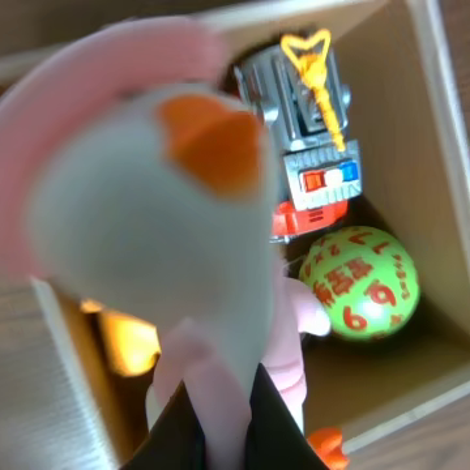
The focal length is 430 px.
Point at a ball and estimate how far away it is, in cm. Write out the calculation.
Pixel: (357, 273)
Endpoints: (333, 234), (395, 331)
Size in pixels = sqrt((395 - 333)^2 + (331 - 234)^2) = 115 px
Physical size ≈ 6.0 cm
Distance = focal length * physical size / size in pixels = 430 * 6.0 / 115 = 22.4 cm
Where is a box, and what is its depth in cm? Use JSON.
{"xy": [377, 387], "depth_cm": 21.5}
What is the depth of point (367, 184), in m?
0.26
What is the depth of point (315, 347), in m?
0.26
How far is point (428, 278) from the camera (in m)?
0.23
